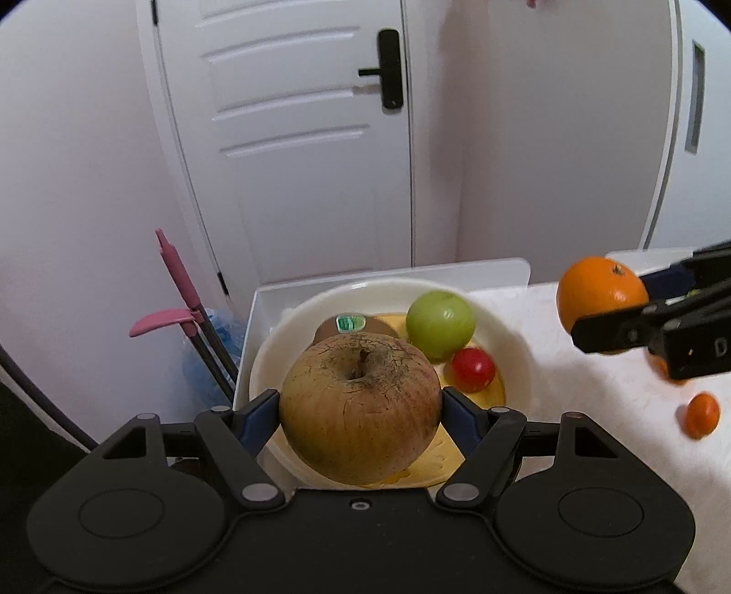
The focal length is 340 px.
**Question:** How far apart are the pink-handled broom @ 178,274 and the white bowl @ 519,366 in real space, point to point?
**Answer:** 377 millimetres

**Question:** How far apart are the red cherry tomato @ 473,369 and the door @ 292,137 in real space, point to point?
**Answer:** 1003 millimetres

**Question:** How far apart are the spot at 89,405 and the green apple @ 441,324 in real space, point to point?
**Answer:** 686 millimetres

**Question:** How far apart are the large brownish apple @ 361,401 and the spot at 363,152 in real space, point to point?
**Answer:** 1068 millimetres

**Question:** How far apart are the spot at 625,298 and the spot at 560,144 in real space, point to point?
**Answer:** 607 millimetres

